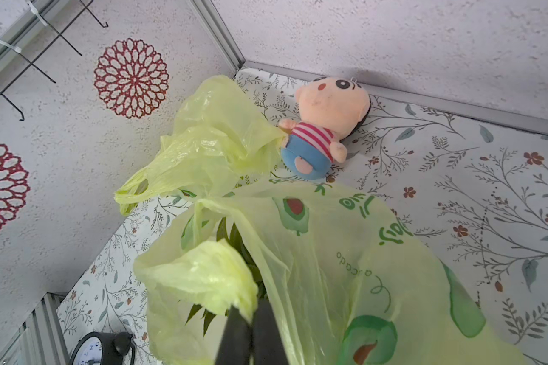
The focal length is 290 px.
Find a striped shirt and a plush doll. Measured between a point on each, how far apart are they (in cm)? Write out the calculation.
Striped shirt: at (318, 136), depth: about 44.8 cm
Plush doll: at (332, 100), depth: about 44.3 cm
Difference across the image: about 5.5 cm
Depth difference = 44.8 - 44.3 = 0.5 cm
Distance = sqrt(difference across the image^2 + depth difference^2) = sqrt(5.5^2 + 0.5^2) = 5.5 cm
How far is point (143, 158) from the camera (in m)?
0.75
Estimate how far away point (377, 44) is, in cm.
48.7
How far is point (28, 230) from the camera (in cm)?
62.1
